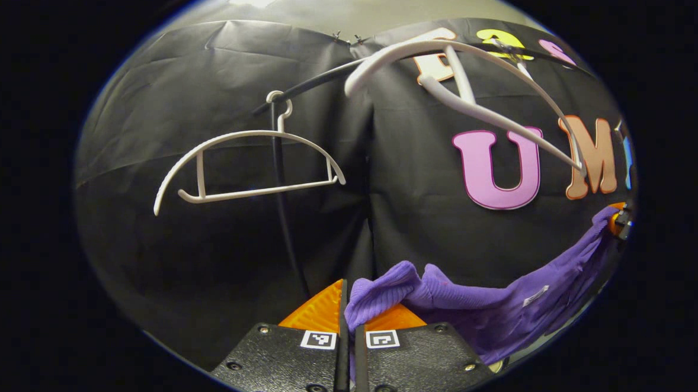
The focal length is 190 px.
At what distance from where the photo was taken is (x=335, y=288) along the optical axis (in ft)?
0.389

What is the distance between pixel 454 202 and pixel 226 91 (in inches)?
29.07

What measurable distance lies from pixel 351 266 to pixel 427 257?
0.273 m

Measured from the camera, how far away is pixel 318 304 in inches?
3.81

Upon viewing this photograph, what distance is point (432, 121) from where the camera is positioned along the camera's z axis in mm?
563

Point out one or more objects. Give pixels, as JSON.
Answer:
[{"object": "purple garment", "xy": [495, 312]}, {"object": "white hangers", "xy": [252, 167]}]

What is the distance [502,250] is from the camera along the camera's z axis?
0.423 meters

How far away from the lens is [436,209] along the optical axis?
57.7 cm

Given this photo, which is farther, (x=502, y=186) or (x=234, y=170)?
(x=502, y=186)

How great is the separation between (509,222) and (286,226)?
1.962 feet

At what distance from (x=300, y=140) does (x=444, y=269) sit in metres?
0.610

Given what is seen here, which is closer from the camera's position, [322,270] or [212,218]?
[212,218]

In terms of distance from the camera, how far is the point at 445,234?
0.554m

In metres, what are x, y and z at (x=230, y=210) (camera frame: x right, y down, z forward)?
(-0.250, 0.035, 0.342)

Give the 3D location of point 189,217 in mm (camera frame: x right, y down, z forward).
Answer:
(-317, 48, 276)

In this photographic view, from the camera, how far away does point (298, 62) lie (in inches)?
18.69

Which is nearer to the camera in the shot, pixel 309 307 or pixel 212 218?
pixel 309 307

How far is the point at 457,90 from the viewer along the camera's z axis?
18.47 inches
